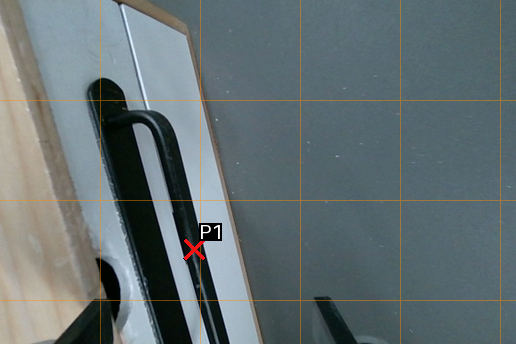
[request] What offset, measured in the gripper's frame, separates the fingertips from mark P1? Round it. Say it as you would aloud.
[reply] Left: one centimetre, then up: three centimetres, then forward: three centimetres
